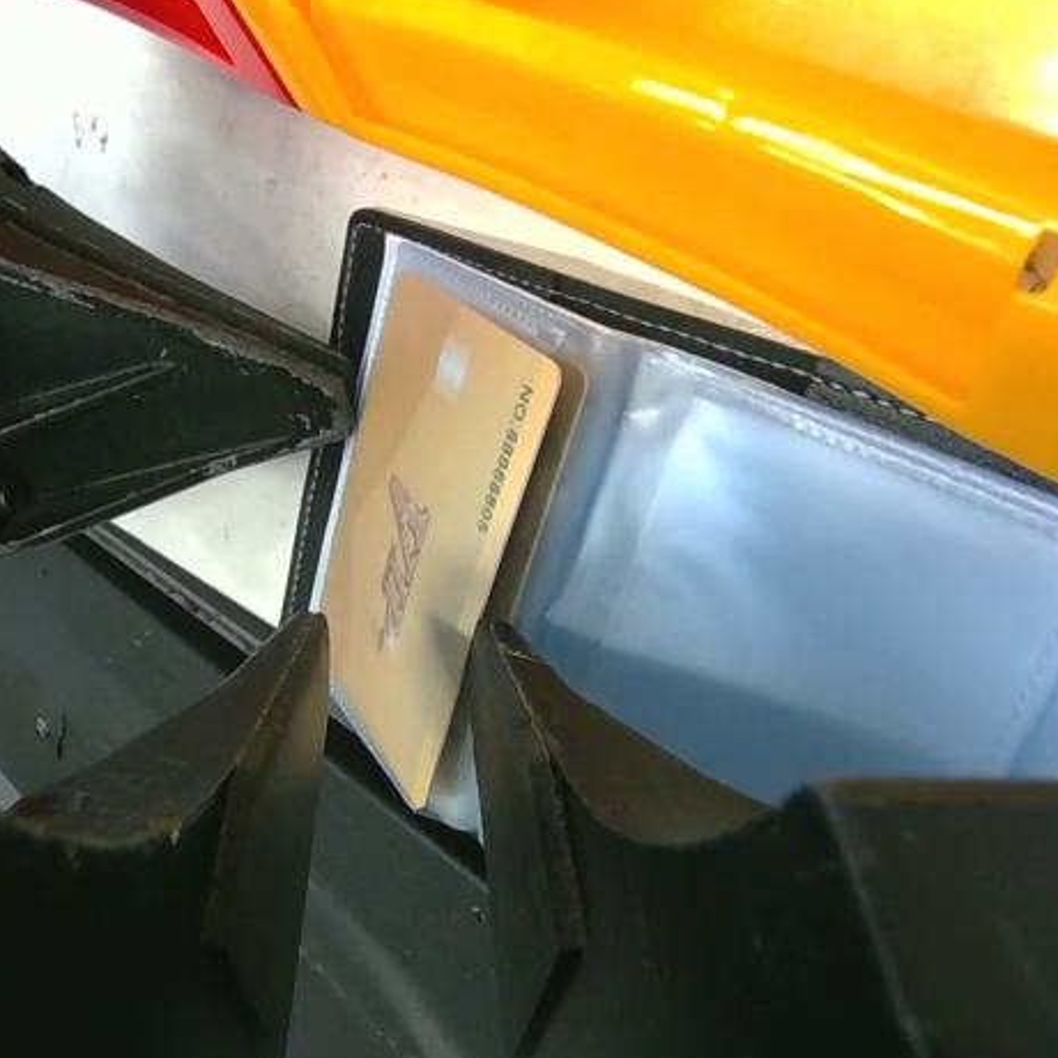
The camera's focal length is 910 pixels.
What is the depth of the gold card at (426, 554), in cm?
16.8
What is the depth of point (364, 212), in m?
0.18
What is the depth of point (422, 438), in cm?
16.4
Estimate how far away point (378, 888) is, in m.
0.22
